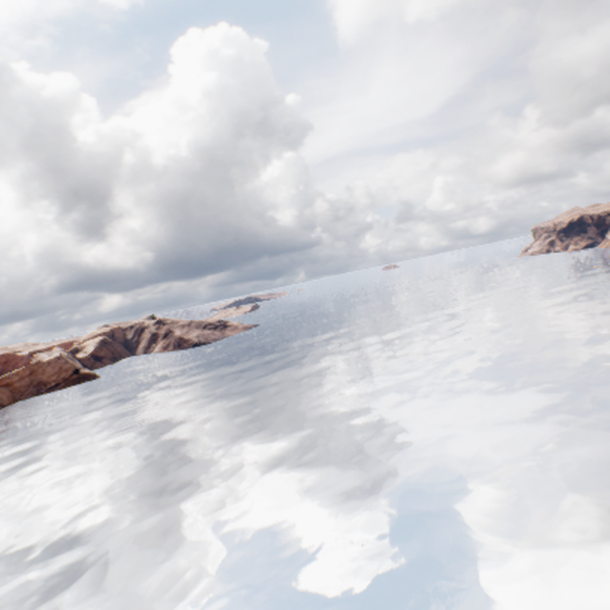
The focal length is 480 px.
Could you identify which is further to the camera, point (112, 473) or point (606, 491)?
point (112, 473)

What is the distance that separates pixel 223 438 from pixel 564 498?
32307 millimetres

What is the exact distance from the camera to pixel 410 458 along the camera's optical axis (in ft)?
114

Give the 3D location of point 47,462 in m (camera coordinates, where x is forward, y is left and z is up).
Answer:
(55.65, 28.12, -17.18)

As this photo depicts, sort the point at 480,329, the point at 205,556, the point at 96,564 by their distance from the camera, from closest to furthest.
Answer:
the point at 205,556 < the point at 96,564 < the point at 480,329

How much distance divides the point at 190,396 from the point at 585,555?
58713 mm

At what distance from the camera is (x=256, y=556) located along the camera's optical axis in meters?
27.6

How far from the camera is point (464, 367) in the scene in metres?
54.5

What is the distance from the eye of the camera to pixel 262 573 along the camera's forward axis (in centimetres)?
2599

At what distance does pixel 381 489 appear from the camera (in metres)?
31.3

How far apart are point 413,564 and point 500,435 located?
48.0 ft

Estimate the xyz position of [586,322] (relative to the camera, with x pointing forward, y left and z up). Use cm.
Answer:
(6169, -3730, -232)

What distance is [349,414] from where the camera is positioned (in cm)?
4745

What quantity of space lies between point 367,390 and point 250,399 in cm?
1627

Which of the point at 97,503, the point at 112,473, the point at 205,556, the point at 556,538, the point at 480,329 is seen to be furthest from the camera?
the point at 480,329

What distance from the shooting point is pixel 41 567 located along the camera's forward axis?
32.5 metres

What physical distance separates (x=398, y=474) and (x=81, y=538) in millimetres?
22092

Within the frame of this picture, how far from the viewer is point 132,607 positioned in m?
25.9

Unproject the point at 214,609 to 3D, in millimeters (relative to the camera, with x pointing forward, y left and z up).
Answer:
(24152, 4196, -14344)

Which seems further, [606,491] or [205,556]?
[205,556]

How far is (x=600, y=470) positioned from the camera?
27.4 meters

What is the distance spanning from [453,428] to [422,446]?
360cm

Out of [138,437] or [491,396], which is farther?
[138,437]
